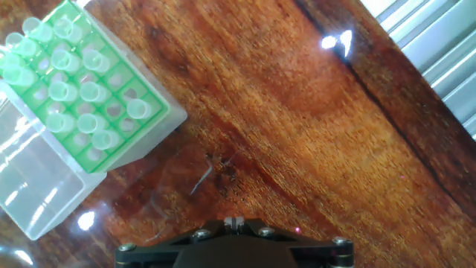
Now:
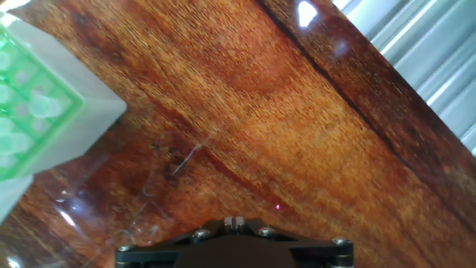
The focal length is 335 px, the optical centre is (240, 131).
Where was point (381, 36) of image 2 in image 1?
[433, 71]
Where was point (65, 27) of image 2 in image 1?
[139, 38]
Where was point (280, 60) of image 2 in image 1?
[334, 85]
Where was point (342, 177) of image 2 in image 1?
[386, 201]
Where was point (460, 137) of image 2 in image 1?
out of view
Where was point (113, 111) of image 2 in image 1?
[178, 119]
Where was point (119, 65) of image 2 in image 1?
[184, 77]
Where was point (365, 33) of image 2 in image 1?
[418, 66]
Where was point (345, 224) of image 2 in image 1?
[386, 246]
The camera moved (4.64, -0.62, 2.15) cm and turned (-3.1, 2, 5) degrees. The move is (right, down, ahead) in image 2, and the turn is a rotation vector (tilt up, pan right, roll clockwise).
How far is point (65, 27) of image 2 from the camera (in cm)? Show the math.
Match in image 1: (139, 38)
Lens distortion: small
Without the rotation = (139, 38) rotated by (3.1, -2, -5) degrees = (116, 27)
Disparity in x = 116 - 65 = 51 px
Pixels from centre = 116 - 240 = -124 px
Depth = (focal length × move right - pixels from centre × move ahead) / disparity = (335 × 4.64 - (-124) × 2.15) / 51 = (1554.4 - (-266.6)) / 51 = 1821 / 51 = 35.7 cm
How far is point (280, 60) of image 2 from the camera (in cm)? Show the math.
Match in image 1: (334, 85)
Lens distortion: small
Without the rotation = (334, 85) rotated by (3.1, -2, -5) degrees = (317, 59)
Disparity in x = 317 - 280 = 37 px
Pixels from centre = 317 - 240 = 77 px
Depth = (focal length × move right - pixels from centre × move ahead) / disparity = (335 × 4.64 - 77 × 2.15) / 37 = (1554.4 - 165.55) / 37 = 1388.85 / 37 = 37.5 cm
